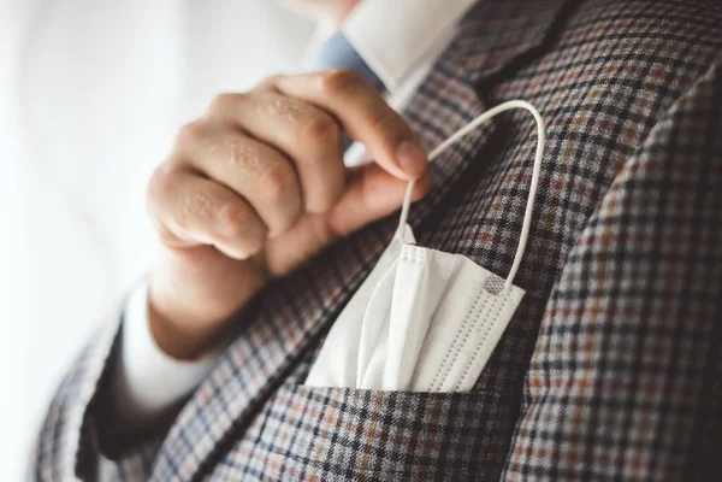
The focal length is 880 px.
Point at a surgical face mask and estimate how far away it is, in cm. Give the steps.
Location: (424, 307)
Endpoints: (364, 387), (544, 131)
Size in the image = sqrt((544 - 364)^2 + (387 - 131)^2) = 313 px
Real size ≈ 11.9 cm
Distance = focal length * real size / size in the image = 880 * 11.9 / 313 = 33.5 cm
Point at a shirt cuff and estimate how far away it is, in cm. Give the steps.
Location: (151, 369)
Endpoints: (136, 288), (160, 418)
Size in the image = sqrt((160 - 136)^2 + (418 - 288)^2) = 132 px
Real size ≈ 6.6 cm
Distance = focal length * real size / size in the image = 880 * 6.6 / 132 = 44.0 cm
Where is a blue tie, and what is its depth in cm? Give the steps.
Location: (342, 59)
Endpoints: (317, 48), (383, 83)
Size in the image = sqrt((383 - 317)^2 + (83 - 48)^2) = 75 px
Real size ≈ 3.8 cm
Distance = focal length * real size / size in the image = 880 * 3.8 / 75 = 44.6 cm
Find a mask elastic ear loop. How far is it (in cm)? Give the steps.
Location: (532, 187)
Endpoints: (506, 291), (518, 100)
Size in the image = sqrt((518 - 506)^2 + (291 - 100)^2) = 191 px
Real size ≈ 7.1 cm
Distance = focal length * real size / size in the image = 880 * 7.1 / 191 = 32.7 cm
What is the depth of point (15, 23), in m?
0.44
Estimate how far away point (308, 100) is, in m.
0.37
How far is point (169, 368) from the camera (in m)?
0.44
